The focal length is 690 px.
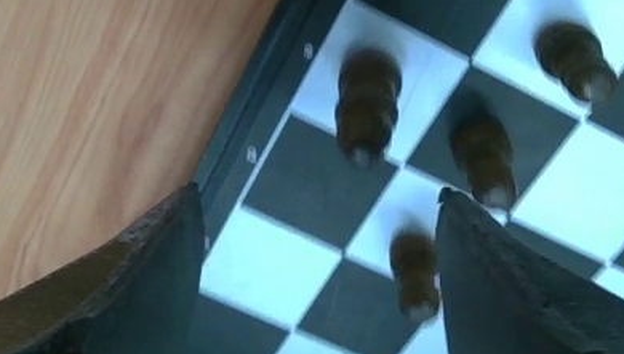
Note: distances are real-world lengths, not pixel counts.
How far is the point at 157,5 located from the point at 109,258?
0.375 ft

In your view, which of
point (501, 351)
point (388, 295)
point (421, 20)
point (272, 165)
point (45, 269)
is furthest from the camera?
point (45, 269)

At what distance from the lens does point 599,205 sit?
197mm

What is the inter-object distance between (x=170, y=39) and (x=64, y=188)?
0.067m

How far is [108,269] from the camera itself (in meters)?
0.098

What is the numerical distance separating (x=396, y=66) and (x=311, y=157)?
0.036m

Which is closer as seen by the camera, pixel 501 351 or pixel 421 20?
pixel 501 351

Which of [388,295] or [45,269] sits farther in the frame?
[45,269]

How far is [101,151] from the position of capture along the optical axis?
225 mm

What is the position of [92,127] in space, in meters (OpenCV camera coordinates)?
(-0.070, -0.016, 0.220)

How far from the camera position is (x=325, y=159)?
0.196m

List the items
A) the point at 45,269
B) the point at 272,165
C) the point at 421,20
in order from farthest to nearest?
the point at 45,269 > the point at 272,165 > the point at 421,20

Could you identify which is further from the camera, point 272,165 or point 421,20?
point 272,165

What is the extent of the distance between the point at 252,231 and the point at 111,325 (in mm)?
131

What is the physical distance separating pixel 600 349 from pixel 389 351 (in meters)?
0.170

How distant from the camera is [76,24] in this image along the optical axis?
0.664 feet

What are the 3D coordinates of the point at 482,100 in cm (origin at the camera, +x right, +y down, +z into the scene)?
(4.5, -2.1, 18.3)

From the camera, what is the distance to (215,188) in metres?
0.204

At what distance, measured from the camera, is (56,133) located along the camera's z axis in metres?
0.223

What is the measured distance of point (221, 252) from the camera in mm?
217

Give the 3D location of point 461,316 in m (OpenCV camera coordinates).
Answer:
(0.025, 0.023, 0.117)

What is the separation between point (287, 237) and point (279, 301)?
1.01 inches

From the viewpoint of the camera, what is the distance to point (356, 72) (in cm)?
17.2
